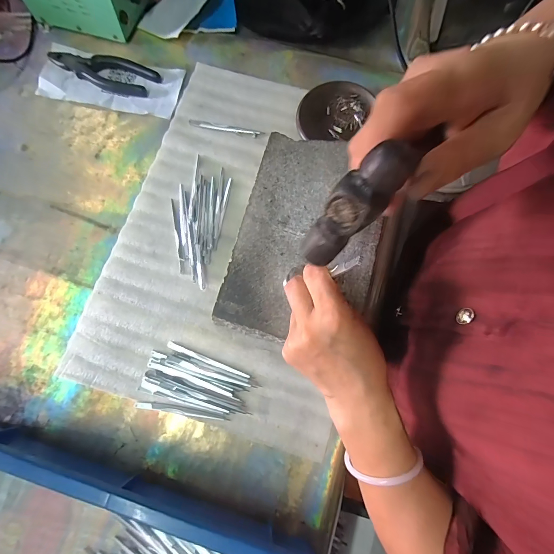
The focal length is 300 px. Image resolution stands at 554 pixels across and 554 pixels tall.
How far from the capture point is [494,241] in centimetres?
23.2

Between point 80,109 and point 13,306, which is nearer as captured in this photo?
point 13,306

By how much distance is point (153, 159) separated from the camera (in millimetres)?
415

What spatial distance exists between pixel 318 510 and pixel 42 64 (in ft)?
2.33

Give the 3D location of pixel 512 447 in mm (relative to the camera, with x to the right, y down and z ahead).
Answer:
(153, 111, 195)

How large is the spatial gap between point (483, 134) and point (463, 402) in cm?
18.3

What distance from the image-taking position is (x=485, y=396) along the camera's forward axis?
21.2cm

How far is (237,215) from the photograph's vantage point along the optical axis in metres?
0.40

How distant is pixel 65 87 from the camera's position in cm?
44.9

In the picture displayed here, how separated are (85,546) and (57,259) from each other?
0.32 meters

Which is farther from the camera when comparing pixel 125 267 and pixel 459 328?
pixel 125 267

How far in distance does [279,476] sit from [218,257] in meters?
0.26

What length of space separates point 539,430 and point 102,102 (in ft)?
1.96

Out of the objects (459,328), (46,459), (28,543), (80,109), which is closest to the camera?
(459,328)

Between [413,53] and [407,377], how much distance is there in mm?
479

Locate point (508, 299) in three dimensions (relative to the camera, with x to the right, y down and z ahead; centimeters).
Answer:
(16.5, 1.6, 21.7)

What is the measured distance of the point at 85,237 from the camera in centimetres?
38.8

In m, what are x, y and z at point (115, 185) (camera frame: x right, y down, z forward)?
(-0.223, -0.125, 0.408)

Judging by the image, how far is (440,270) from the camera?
0.28 m

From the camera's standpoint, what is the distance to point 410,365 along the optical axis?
0.955 feet

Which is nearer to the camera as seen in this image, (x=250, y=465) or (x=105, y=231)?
(x=250, y=465)

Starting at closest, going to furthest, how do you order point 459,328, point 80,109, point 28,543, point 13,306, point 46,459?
point 459,328 < point 46,459 < point 28,543 < point 13,306 < point 80,109

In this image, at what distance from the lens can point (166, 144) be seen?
1.357 ft
